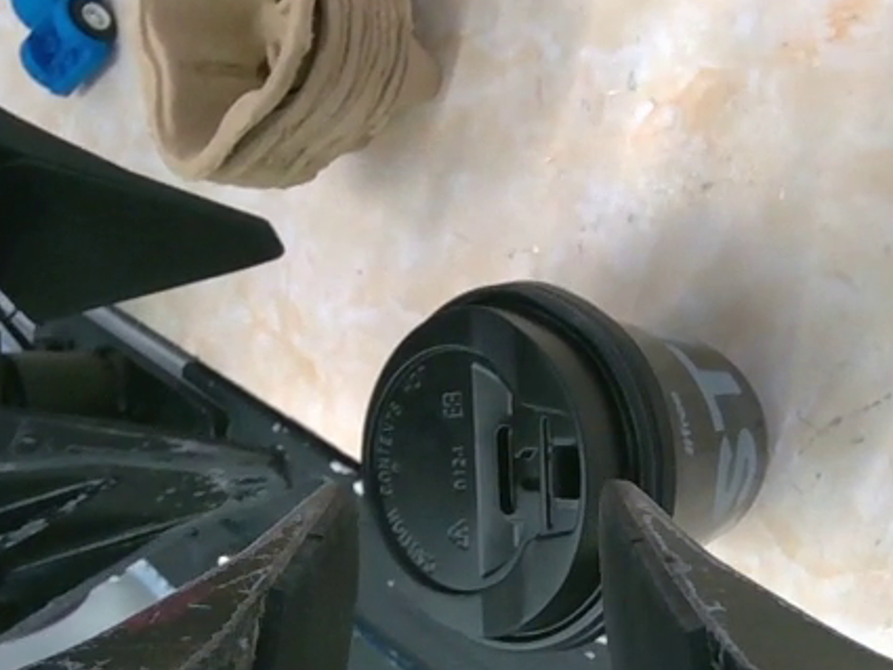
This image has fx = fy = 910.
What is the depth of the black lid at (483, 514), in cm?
22.1
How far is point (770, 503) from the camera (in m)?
0.28
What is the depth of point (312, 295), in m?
0.42
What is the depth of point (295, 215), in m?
0.42
